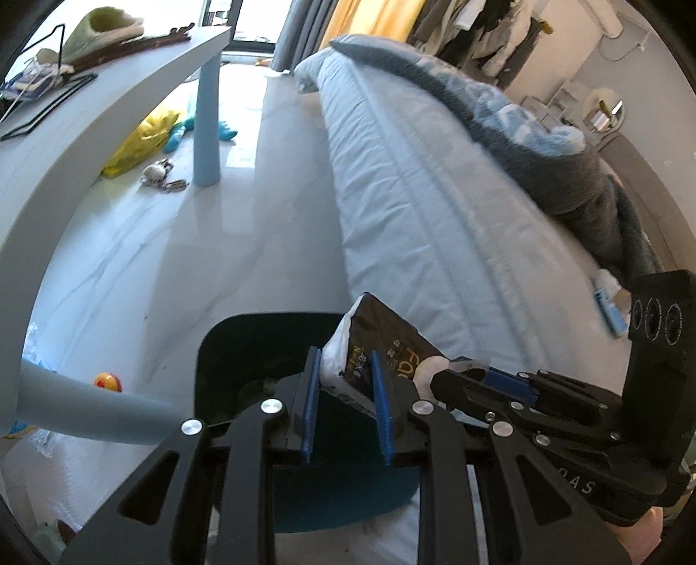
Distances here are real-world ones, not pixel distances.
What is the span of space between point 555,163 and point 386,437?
1.069 ft

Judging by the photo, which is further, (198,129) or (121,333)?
(198,129)

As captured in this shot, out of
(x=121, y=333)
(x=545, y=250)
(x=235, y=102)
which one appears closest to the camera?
(x=545, y=250)

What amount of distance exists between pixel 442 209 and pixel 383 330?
17.6 centimetres

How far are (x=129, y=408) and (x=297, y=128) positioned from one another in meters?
1.057

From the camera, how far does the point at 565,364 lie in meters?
0.149

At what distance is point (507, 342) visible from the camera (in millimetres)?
179

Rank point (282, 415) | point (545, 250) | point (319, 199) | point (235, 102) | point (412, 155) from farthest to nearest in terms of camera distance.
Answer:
point (235, 102)
point (319, 199)
point (412, 155)
point (545, 250)
point (282, 415)

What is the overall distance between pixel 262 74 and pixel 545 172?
165.7 cm

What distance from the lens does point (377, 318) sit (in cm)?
13.1

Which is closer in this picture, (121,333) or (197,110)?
(121,333)

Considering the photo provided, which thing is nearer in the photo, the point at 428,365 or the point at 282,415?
the point at 282,415

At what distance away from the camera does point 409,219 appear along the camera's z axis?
291 millimetres

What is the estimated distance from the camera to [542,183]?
0.245 m

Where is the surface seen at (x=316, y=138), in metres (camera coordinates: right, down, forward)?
(-0.123, -0.563, 0.934)

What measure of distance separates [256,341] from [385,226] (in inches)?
8.24

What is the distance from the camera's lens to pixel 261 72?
1215mm

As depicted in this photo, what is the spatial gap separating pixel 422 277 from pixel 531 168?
19.7cm

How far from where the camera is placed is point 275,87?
1.123 metres

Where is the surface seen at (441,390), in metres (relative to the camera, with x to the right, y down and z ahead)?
(0.046, 0.053, 0.118)

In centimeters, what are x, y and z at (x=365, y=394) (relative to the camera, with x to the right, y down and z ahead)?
(0.7, 4.7, 10.5)

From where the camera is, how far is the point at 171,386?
0.397 meters

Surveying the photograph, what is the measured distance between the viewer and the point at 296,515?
7.47 inches
